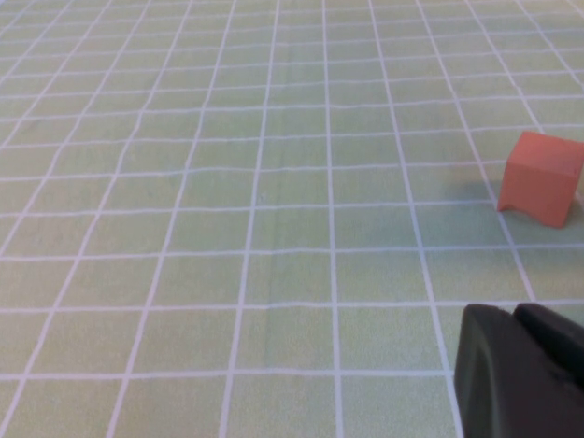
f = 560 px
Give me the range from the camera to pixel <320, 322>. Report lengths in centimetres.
28.5
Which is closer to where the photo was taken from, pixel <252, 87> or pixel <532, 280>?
pixel <532, 280>
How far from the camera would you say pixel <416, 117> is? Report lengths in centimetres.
42.7
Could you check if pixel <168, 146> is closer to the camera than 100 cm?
yes
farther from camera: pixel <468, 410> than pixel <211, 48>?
no
